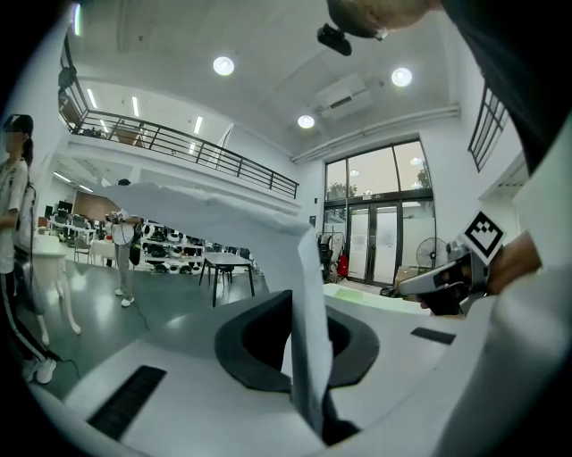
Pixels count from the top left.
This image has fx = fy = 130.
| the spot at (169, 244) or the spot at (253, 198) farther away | the spot at (253, 198) |
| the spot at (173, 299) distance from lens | 5.1 feet |
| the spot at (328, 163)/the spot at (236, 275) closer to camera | the spot at (236, 275) |
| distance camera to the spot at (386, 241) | 10.6 feet |
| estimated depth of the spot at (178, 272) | 8.9 feet |
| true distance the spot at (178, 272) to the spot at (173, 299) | 4.9 feet |
